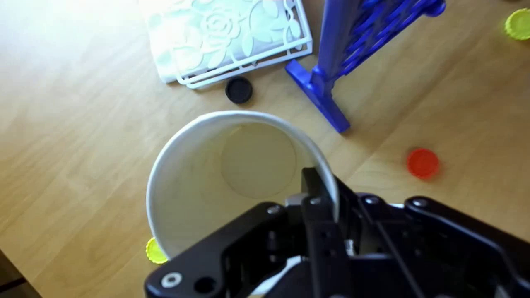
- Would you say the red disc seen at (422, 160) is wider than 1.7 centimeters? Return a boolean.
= True
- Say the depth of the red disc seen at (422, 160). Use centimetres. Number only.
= 33.0
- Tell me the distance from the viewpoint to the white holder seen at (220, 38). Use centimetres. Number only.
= 32.4
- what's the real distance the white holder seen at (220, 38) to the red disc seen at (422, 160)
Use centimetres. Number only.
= 25.5
